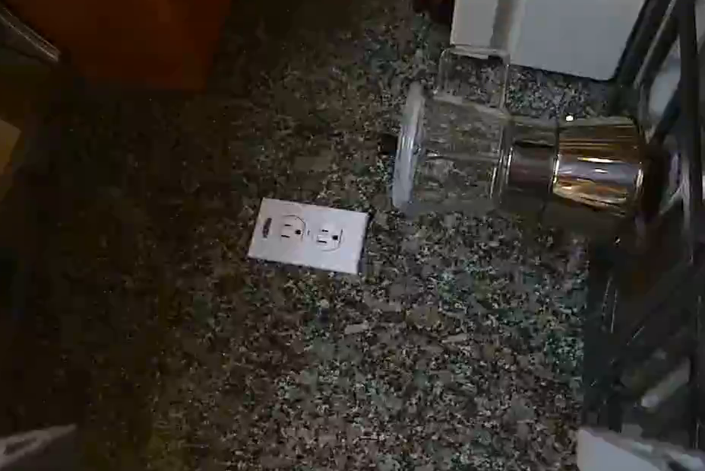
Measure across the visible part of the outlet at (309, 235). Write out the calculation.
Real span ≈ 11.2 cm
Endpoints: (255, 226), (362, 244)
Span in the image = √((362 - 255)² + (244 - 226)²) = 109 px
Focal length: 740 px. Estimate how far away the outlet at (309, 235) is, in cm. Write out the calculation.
Depth = focal length · real span / span in the image = 740 · 11.2 / 109 = 76.0 cm
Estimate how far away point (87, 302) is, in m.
0.738
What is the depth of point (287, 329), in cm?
71.3
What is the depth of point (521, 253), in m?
0.734
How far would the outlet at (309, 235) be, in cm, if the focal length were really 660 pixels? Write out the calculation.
Depth = focal length · real span / span in the image = 660 · 11.2 / 109 = 67.8 cm
